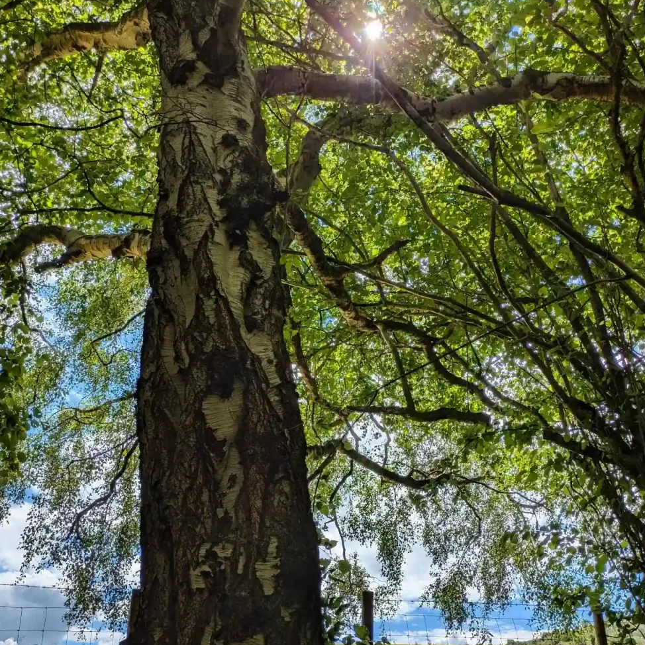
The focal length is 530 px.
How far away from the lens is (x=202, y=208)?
1.67 metres

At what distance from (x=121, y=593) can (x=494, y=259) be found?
5.61 metres

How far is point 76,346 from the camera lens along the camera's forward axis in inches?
272

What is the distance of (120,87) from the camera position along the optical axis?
591 cm

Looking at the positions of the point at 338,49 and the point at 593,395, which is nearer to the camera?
the point at 593,395

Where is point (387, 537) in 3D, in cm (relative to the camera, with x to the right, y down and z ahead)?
(72, 239, 589)

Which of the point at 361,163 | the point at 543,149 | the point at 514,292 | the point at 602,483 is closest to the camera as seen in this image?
the point at 602,483

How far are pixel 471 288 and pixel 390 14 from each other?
3.15 m

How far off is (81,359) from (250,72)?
5.83 meters

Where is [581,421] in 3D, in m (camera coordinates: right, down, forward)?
(1.46, 0.56, 2.98)

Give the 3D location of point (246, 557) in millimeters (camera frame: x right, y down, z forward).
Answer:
(-175, 536, 1206)

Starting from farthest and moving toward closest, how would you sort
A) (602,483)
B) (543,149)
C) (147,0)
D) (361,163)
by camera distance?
1. (361,163)
2. (543,149)
3. (602,483)
4. (147,0)

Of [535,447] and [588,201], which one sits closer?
[535,447]

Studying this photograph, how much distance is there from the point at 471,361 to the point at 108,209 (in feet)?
14.1

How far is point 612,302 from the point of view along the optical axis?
240 cm

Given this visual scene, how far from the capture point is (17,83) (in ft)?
15.4

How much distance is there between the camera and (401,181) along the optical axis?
5410mm

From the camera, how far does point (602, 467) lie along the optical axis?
9.74 ft

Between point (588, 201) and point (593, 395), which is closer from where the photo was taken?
point (593, 395)

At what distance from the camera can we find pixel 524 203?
1.46 m

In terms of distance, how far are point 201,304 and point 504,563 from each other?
744cm

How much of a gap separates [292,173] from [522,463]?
419cm

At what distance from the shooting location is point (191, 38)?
6.63ft
